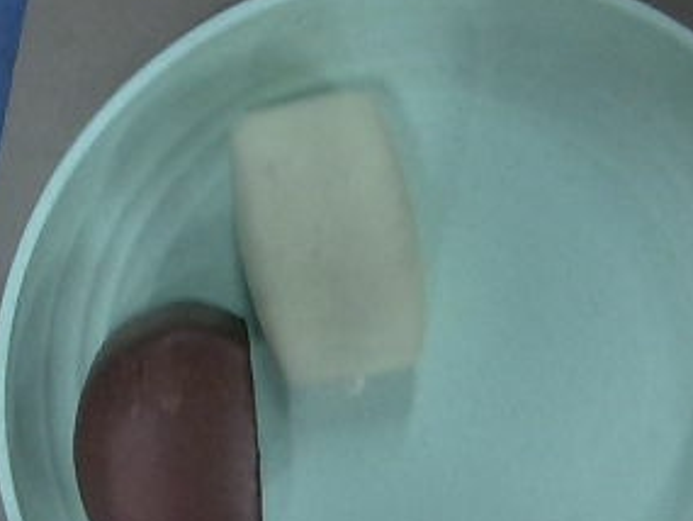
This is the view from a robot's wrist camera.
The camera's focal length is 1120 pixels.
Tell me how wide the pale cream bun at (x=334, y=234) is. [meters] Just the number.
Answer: 0.041
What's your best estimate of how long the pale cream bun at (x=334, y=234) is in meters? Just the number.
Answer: 0.068
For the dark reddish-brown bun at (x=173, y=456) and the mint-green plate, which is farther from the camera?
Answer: mint-green plate
